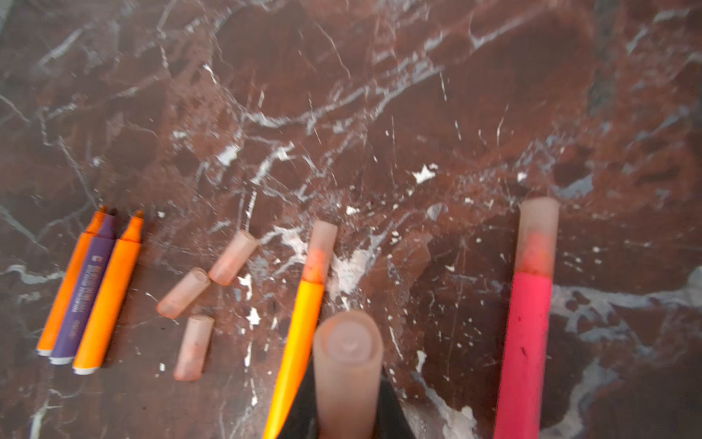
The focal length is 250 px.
To close the sideways distance to the purple pen at (79,310), should the arm shift right or left as seen by the wrist camera?
[1] left
[2] right
1

If paper is unrolled rightward across the image from beyond both, which of the pen cap at (184,293) or the bare orange pen at (52,326) vanishes under it second?
[1] the pen cap
[2] the bare orange pen
1

As the wrist camera sees it, which direction, right or left, brings the gripper toward contact with the bare orange pen at (52,326)?
[1] right
[2] left
2

